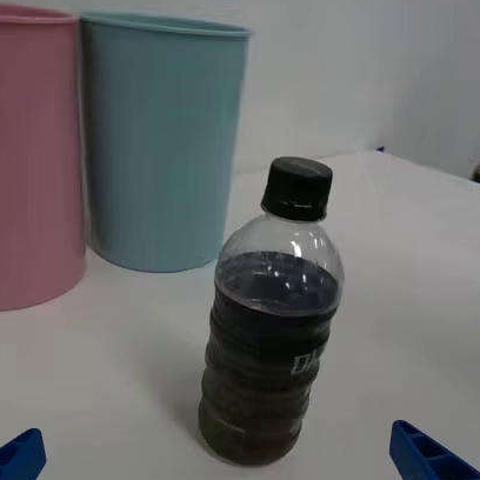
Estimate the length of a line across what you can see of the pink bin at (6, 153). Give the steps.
Actual span ≈ 26.3 cm
Opposite edges: (13, 6), (13, 308)
Apparent span = 308 − 6 = 302 px
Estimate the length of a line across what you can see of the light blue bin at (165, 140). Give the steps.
Actual span ≈ 26.6 cm
Opposite edges: (139, 271), (166, 17)
Apparent span = √((166 − 139)² + (271 − 17)²) = 255 px
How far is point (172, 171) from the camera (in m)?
0.42
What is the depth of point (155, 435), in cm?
30.5
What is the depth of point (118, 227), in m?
0.46
